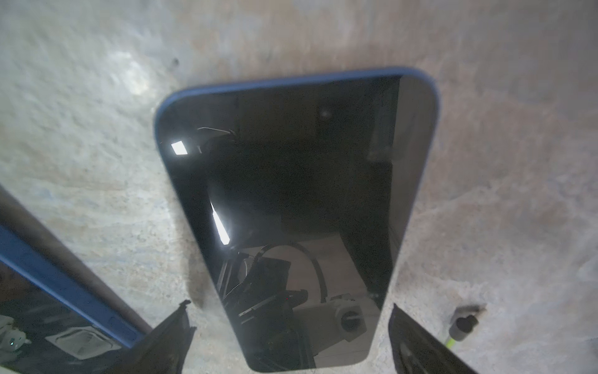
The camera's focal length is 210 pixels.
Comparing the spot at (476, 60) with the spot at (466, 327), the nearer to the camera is the spot at (476, 60).
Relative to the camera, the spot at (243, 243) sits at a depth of 8.2 centimetres.
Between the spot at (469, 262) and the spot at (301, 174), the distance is 8.8 centimetres.
